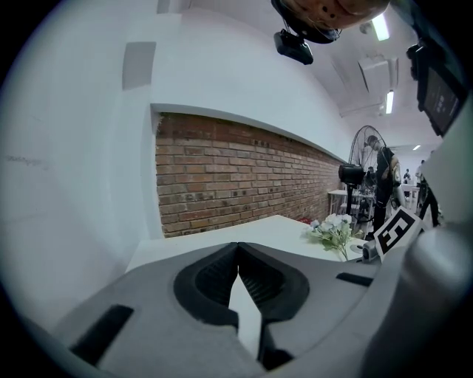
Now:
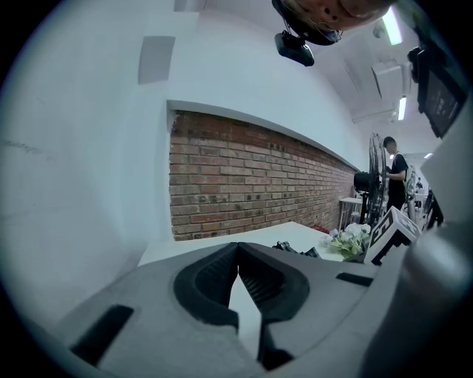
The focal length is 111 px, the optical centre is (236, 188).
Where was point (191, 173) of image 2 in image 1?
[177, 173]
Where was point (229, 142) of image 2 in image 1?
[213, 141]
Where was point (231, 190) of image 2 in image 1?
[217, 187]
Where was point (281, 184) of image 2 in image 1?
[267, 179]
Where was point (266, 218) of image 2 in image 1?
[253, 213]
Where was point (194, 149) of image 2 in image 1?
[179, 149]
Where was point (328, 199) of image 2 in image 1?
[316, 192]
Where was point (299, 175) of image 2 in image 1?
[285, 170]
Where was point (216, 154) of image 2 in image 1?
[201, 153]
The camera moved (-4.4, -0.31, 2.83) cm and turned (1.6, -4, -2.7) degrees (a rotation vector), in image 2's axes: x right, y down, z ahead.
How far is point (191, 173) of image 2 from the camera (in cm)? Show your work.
In image 1: (177, 173)
Lens distortion: too large to triangulate
Depth ~ 62.0 cm
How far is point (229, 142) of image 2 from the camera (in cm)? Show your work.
In image 1: (213, 141)
Lens distortion: small
Corrected for the turn = (213, 141) rotated by (-1.6, 4, 2.7) degrees = (223, 144)
Shift in x = 223 - 229 = -6 px, too small to triangulate
Depth ~ 71.2 cm
